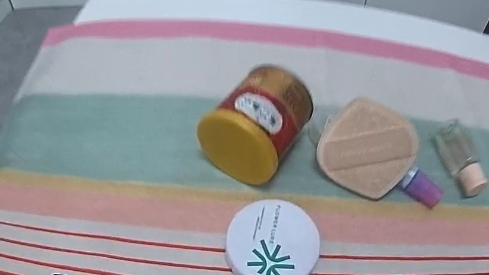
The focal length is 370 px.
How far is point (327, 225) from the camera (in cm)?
23.3
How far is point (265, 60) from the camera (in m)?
0.321
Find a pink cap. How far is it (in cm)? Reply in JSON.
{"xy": [473, 179], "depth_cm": 23.2}
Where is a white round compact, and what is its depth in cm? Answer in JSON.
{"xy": [273, 246], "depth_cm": 20.8}
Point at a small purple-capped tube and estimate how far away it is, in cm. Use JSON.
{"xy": [422, 186], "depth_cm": 23.6}
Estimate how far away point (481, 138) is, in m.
0.280
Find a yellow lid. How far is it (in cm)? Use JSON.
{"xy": [238, 147], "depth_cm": 22.2}
